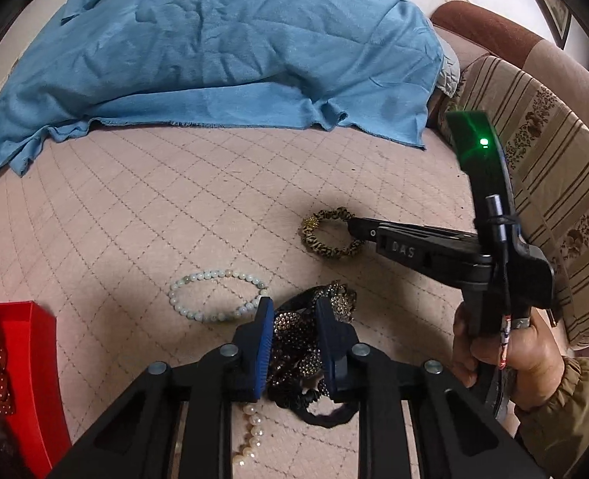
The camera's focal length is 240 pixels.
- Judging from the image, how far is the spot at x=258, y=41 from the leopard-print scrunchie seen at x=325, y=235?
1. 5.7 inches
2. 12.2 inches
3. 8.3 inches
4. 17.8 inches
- 2
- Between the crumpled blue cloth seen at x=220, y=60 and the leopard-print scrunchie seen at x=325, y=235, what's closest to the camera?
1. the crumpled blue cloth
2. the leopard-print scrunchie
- 2
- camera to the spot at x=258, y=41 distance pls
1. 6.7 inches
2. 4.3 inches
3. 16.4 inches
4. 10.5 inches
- 4
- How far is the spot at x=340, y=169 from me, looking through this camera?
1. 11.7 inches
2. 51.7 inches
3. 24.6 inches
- 1
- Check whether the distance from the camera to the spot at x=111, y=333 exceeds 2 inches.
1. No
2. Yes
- 2
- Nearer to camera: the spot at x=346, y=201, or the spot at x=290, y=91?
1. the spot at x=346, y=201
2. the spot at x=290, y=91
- 1
